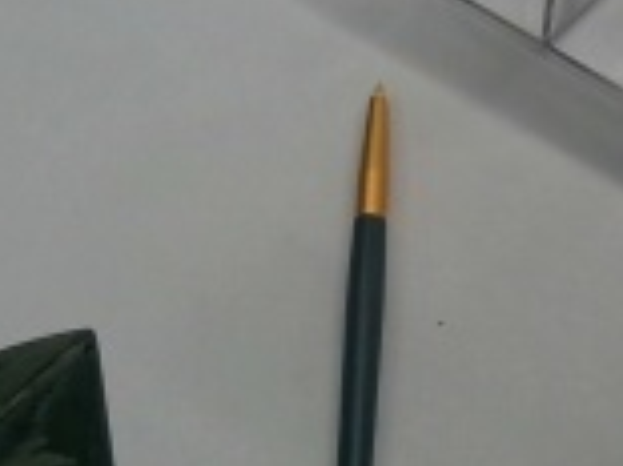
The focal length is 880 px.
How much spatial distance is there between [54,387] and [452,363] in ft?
0.381

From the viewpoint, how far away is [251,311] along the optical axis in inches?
7.84

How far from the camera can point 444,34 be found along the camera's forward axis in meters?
0.233

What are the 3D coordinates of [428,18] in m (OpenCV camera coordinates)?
(0.032, -0.057, 0.237)

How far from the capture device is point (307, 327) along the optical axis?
7.68 inches

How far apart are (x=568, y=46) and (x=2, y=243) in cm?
14.6

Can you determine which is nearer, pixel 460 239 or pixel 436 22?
pixel 460 239

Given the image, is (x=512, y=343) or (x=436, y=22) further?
(x=436, y=22)

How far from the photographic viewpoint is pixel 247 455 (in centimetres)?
18.2

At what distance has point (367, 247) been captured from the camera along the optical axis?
0.197 metres

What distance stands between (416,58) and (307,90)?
0.096 ft

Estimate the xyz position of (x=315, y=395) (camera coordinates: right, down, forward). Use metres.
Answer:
(0.001, 0.035, 0.187)

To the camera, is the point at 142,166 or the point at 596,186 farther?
the point at 142,166

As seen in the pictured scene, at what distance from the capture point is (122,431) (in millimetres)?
189

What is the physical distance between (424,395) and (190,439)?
5.0cm

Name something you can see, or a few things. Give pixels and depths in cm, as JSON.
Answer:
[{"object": "pen", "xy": [359, 423], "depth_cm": 17.8}]

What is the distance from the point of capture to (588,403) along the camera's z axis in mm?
176

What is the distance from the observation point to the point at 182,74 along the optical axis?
23.8 centimetres
